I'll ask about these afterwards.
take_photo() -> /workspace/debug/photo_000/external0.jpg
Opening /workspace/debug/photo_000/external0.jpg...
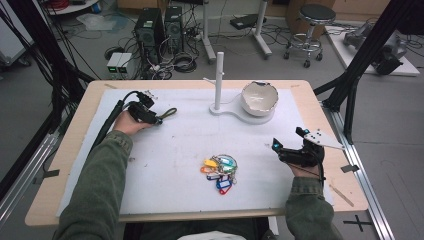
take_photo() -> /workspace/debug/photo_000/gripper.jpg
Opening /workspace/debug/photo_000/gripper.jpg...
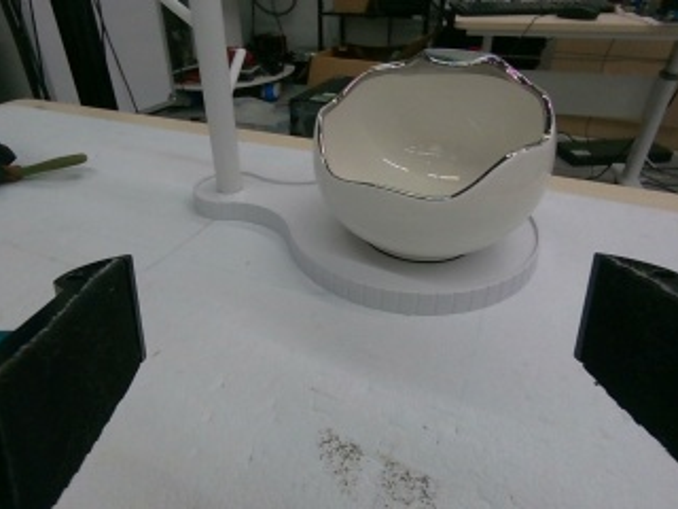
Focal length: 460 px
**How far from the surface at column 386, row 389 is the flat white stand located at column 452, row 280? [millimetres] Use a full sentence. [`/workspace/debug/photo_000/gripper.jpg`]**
The straight-line distance between the flat white stand located at column 452, row 280 and the surface at column 386, row 389 is 80 millimetres.

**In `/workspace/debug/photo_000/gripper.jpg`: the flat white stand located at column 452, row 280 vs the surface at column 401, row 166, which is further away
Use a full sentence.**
When the flat white stand located at column 452, row 280 and the surface at column 401, row 166 are compared by camera distance, the farther is the surface at column 401, row 166.

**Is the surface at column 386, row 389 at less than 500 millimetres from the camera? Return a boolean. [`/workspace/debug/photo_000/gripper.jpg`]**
true

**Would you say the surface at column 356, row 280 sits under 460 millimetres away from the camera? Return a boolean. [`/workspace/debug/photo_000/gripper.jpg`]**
true

